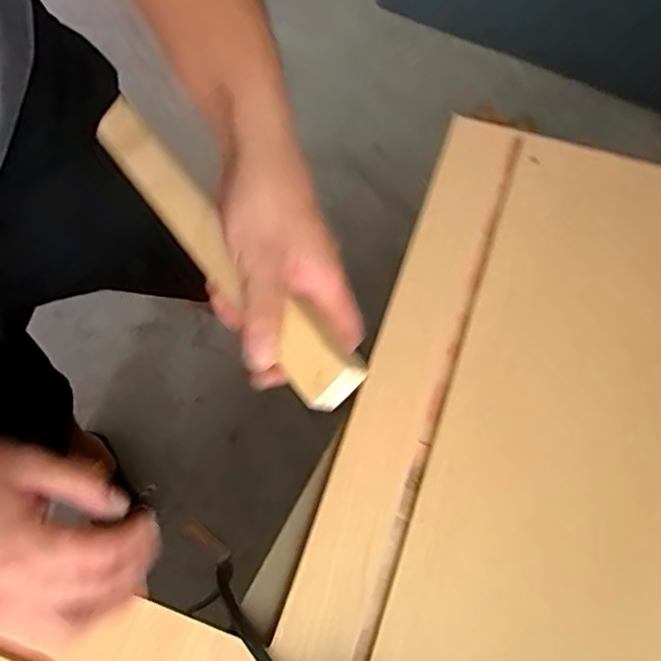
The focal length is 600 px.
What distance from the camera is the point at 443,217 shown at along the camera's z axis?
0.46 metres

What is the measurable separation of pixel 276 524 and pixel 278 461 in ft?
0.45

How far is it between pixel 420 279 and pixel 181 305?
90.5cm

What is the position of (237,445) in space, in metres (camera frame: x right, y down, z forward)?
(-0.206, 0.254, 1.315)

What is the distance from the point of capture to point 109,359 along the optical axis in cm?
125.6

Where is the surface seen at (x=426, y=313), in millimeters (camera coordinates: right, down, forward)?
(71, -12, 441)

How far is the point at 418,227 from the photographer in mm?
458

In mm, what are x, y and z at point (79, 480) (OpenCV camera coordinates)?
(-142, 85, 337)

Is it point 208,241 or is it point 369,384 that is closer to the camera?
point 208,241

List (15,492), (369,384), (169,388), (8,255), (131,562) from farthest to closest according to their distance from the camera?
(169,388)
(8,255)
(369,384)
(131,562)
(15,492)

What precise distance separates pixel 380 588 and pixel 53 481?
211 millimetres

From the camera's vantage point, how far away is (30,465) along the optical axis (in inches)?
12.74

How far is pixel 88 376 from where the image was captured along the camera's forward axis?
1.25 m

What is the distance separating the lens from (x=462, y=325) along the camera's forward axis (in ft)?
1.46

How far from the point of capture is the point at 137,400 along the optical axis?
126.3 centimetres

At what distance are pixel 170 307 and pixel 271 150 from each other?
0.99m

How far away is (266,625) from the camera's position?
37.7 centimetres

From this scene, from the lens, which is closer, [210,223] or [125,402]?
[210,223]

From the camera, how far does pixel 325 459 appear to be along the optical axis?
41.9cm

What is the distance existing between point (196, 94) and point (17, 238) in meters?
0.40

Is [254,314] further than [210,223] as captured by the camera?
No

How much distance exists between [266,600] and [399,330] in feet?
0.67

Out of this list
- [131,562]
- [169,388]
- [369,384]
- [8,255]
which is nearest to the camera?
[131,562]
